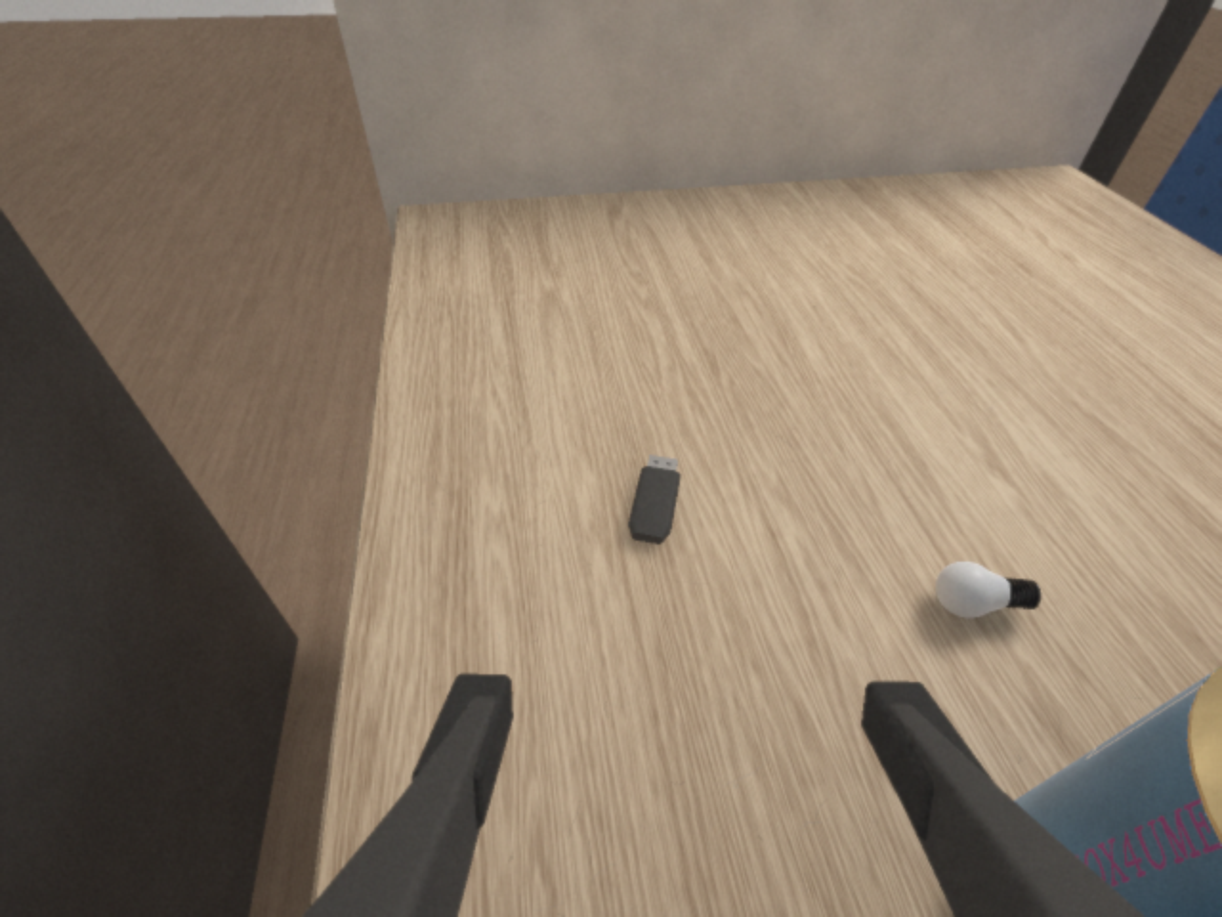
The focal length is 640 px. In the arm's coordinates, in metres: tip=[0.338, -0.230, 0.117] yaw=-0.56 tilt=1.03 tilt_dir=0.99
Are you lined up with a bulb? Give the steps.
Bulb: pixel (982, 591)
Where the gripper would land if lowered straight down: (647, 861)
Offset right in the picture ≈ 0.128 m
Offset up in the picture ≈ 0.088 m
Picture right, in the arm's axes = (cos(yaw), sin(yaw)) = (cos(-0.56), sin(-0.56)) = (0.847, -0.531)
Picture up, in the arm's axes = (-sin(yaw), cos(yaw)) = (0.531, 0.847)
Move = offset right · picture right + offset up · picture up = 0.128 · (0.847, -0.531) + 0.088 · (0.531, 0.847) = (0.155, 0.007) m
Target = tip + move = (0.338, -0.230) + (0.155, 0.007) = (0.493, -0.223) m
Distance to move = √(0.155² + 0.007²) = 0.155 m
Lined up (within 0.02 m)? 0.155 ≥ 0.02, so no
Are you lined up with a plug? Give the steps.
Plug: pixel (655, 501)
Where the gripper would land if lowered straight down: (647, 861)
Offset right in the picture ≈ 0.006 m
Offset up in the picture ≈ 0.138 m
Picture right, in the arm's axes = (cos(yaw), sin(yaw)) = (cos(-0.56), sin(-0.56)) = (0.847, -0.531)
Picture up, in the arm's axes = (-sin(yaw), cos(yaw)) = (0.531, 0.847)
Move = offset right · picture right + offset up · picture up = 0.006 · (0.847, -0.531) + 0.138 · (0.531, 0.847) = (0.078, 0.114) m
Target = tip + move = (0.338, -0.230) + (0.078, 0.114) = (0.416, -0.116) m
Distance to move = √(0.078² + 0.114²) = 0.138 m
Lined up (within 0.02 m)? 0.138 ≥ 0.02, so no
